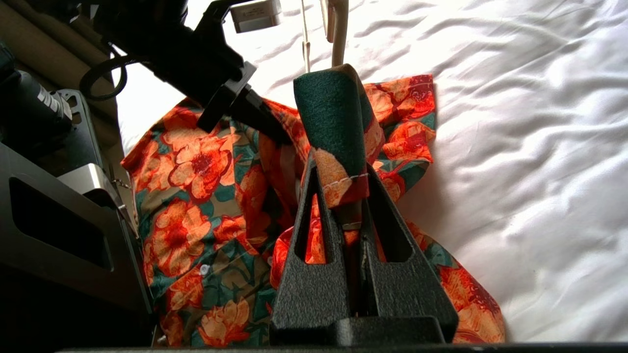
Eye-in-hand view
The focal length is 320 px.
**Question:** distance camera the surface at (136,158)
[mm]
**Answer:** Around 495mm.

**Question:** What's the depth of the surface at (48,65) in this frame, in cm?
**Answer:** Around 112.7cm.

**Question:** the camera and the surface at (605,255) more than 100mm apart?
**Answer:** Yes.

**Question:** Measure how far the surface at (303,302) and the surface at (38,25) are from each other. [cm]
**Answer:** Around 146.6cm.

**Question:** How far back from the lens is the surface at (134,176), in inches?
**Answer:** Around 19.4in.

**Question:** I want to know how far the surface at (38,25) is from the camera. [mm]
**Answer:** Around 1067mm.

